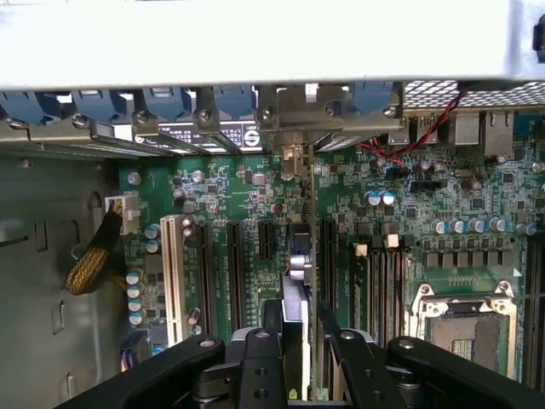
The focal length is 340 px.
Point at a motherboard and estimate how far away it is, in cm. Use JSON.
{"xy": [422, 243], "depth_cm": 22.6}
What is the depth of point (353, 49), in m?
0.067
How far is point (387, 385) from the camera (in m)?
0.076
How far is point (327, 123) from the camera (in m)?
0.111
